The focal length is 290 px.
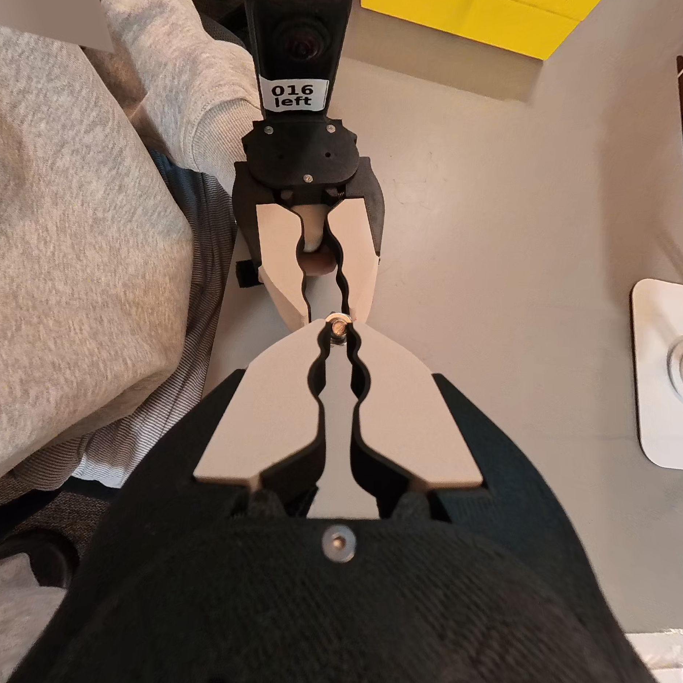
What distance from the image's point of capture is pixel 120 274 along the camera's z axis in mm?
217

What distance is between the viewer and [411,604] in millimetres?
44

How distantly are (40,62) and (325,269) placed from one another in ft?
0.644

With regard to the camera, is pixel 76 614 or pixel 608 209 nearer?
pixel 76 614

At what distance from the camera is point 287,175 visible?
183 mm

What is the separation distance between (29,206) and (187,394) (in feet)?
0.671

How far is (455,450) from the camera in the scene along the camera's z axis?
7.2cm

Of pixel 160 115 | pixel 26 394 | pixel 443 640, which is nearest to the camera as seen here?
pixel 443 640

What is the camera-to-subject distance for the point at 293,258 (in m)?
0.177

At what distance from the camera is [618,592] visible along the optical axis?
31.0 centimetres

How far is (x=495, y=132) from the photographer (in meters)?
0.381

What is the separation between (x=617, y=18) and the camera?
0.453 metres

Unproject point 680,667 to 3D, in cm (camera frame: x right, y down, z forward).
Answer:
(35.2, 33.9, 30.7)

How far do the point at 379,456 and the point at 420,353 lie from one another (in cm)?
26.1

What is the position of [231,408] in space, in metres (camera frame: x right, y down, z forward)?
(-0.030, 0.018, 0.081)

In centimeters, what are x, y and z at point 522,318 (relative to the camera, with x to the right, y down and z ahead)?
(21.4, -2.7, 34.6)

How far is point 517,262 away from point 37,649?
430 mm

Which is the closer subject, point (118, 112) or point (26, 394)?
point (26, 394)

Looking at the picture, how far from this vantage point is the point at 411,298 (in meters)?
0.327

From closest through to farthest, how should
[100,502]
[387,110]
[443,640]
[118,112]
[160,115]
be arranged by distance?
[443,640], [118,112], [160,115], [387,110], [100,502]

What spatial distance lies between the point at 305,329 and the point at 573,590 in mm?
98

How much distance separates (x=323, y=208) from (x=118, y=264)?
15.6cm

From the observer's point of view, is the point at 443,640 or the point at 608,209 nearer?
the point at 443,640
